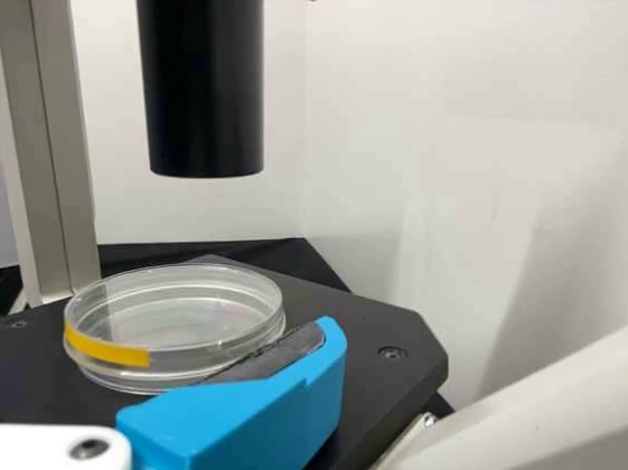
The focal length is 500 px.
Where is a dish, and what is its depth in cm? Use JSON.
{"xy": [174, 320], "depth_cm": 22.1}
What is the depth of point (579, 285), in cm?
35.5
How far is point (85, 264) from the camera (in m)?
0.31
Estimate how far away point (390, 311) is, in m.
0.25
